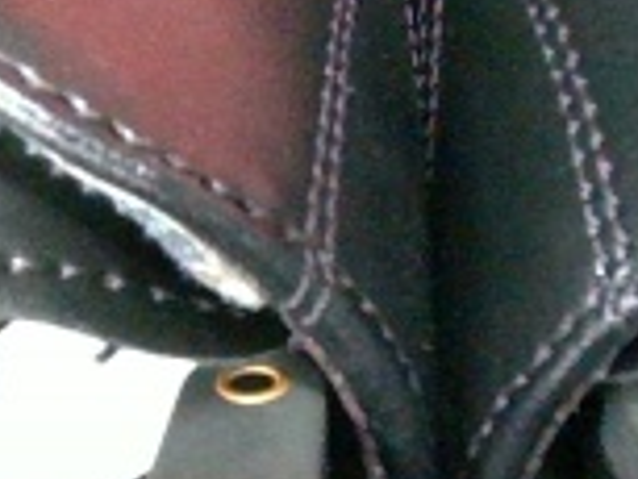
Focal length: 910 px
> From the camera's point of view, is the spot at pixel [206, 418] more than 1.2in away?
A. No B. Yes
B. Yes
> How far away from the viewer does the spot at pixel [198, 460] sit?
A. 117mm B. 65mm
B. 65mm
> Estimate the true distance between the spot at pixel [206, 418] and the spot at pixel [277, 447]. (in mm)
7mm
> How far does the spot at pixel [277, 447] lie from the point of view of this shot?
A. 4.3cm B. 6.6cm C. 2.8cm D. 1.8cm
B. 6.6cm
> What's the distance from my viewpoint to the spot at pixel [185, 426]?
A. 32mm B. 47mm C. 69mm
C. 69mm
